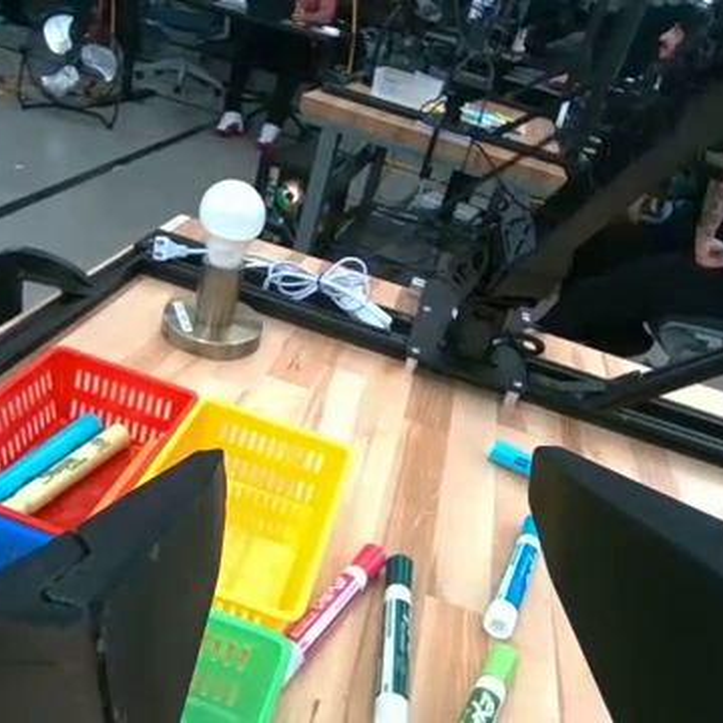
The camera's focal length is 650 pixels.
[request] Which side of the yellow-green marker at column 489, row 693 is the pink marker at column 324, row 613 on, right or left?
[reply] Left.
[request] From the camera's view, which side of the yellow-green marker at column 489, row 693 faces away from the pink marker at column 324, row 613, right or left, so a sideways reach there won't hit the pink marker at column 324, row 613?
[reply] Right.
